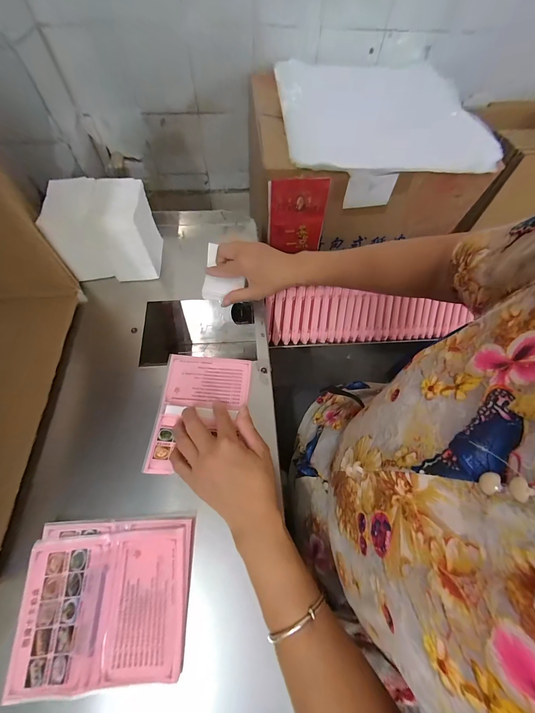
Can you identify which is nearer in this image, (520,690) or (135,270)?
(520,690)

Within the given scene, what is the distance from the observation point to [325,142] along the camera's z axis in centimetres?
69.5

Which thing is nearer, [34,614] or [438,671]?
[438,671]

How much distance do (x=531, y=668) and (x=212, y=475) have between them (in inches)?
9.66

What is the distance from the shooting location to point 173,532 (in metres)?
0.295

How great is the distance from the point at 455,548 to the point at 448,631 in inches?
1.51

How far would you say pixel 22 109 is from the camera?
22.39 inches

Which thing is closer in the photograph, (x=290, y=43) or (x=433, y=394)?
(x=433, y=394)

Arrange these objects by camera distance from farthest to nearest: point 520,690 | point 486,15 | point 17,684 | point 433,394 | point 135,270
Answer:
1. point 486,15
2. point 135,270
3. point 17,684
4. point 433,394
5. point 520,690

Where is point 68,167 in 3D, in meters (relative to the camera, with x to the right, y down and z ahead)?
(-0.494, -0.470, 0.671)

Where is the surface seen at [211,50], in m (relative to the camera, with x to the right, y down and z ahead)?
(-0.132, -0.715, 0.631)

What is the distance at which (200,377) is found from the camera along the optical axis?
38.9 cm

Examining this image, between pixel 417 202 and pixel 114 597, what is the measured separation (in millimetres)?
831

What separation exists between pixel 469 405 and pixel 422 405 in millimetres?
35

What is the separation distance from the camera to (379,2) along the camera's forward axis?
1.894 ft

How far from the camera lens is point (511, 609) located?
0.403 ft

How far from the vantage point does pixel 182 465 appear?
30.4cm

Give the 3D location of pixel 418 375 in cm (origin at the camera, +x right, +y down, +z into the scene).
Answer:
(13.1, 1.7, 23.4)

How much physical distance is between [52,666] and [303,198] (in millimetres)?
742

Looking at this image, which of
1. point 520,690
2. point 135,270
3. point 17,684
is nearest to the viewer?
point 520,690

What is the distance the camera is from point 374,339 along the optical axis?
55.8 cm

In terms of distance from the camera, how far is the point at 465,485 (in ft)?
0.513

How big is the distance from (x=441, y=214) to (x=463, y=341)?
22.70 inches
